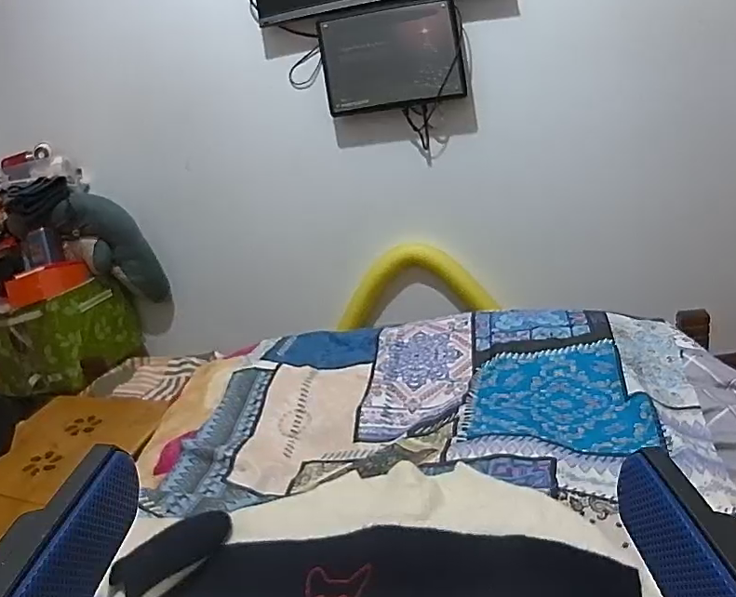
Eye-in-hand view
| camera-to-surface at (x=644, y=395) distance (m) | 0.7 |
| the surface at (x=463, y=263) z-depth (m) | 1.7 |
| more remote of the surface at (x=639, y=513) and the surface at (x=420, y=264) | surface at (x=420, y=264) |
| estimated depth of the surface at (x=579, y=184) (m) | 1.6 |
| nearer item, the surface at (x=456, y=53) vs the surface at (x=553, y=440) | surface at (x=553, y=440) |
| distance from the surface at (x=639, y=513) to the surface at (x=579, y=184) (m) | 1.6 |
